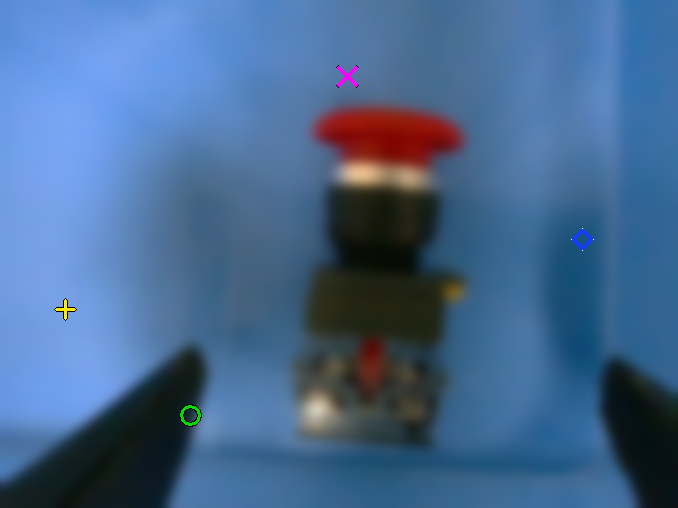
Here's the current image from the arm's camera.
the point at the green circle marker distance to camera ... 96 millimetres.
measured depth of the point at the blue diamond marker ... 138 millimetres.
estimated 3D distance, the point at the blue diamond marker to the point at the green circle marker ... 112 millimetres.
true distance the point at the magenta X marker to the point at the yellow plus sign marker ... 108 millimetres.
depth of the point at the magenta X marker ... 143 millimetres.
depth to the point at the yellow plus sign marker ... 146 millimetres.
